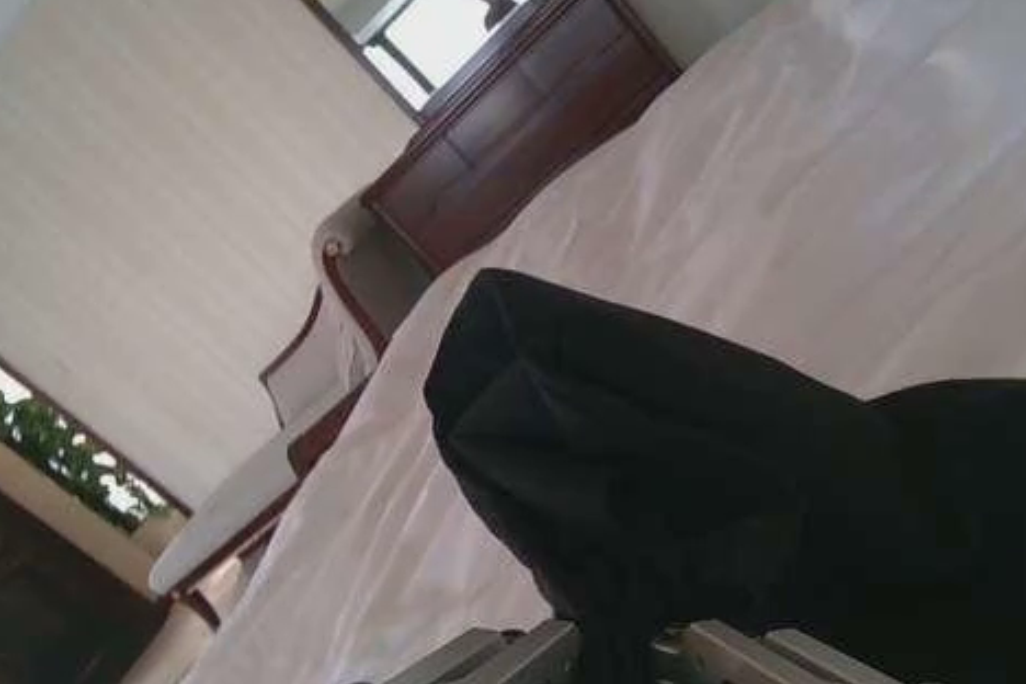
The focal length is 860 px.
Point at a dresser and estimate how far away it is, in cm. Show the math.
Position in the image: (573, 77)
Endpoints: (394, 232), (638, 18)
Size in pixels = sqrt((638 - 394)^2 + (232 - 18)^2) = 325 px
Physical size: about 113.8 cm
Distance = focal length * physical size / size in pixels = 860 * 113.8 / 325 = 301.1 cm
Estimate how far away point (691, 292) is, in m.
0.619
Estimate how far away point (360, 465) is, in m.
1.004
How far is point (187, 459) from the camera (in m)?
4.302
